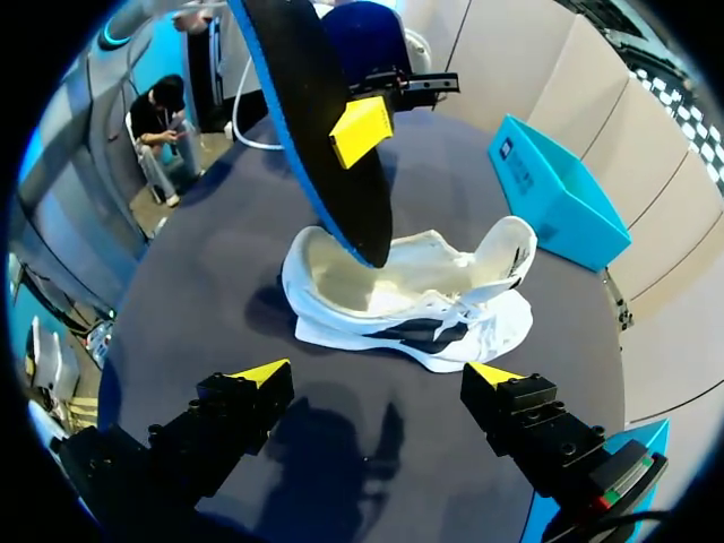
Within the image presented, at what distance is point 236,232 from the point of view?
11.70 inches

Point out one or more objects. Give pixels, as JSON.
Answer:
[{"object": "shoe", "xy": [420, 293]}]

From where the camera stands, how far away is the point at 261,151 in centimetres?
40.5

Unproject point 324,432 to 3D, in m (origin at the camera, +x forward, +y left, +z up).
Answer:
(0.199, 0.054, -0.155)

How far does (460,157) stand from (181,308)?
2.105ft

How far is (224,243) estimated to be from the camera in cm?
28.4

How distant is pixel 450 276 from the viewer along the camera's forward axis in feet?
0.69

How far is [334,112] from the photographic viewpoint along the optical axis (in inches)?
3.67

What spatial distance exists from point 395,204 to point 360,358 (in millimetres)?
249

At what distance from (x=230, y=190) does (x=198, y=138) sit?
98.81 inches

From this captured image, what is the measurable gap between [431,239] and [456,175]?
352 mm

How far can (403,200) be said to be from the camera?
384mm

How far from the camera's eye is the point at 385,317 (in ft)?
0.59

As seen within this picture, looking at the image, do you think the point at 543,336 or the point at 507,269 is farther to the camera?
the point at 543,336

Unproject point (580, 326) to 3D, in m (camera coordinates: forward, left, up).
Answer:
(0.325, -0.386, -0.091)

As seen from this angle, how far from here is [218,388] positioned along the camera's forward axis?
6.4 centimetres

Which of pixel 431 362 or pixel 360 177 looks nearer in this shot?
pixel 360 177
